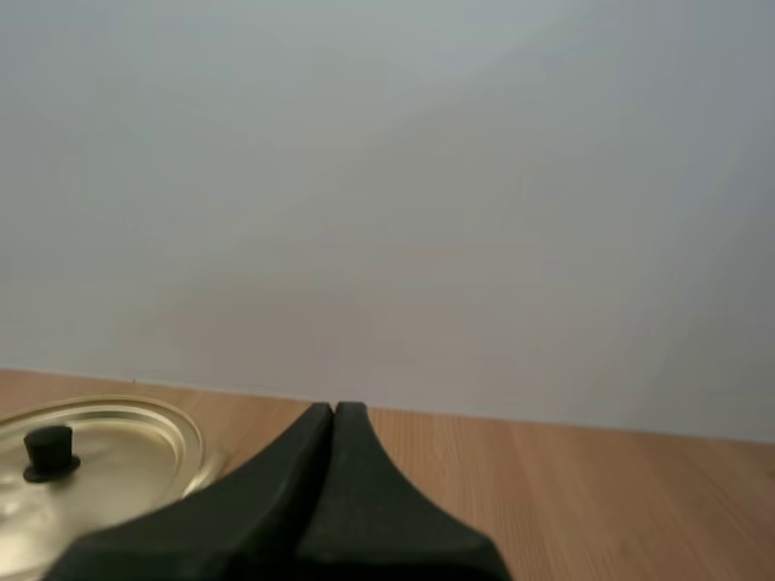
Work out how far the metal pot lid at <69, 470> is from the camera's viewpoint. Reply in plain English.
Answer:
The distance between the camera and the metal pot lid at <69, 470> comes out to 27.7cm.
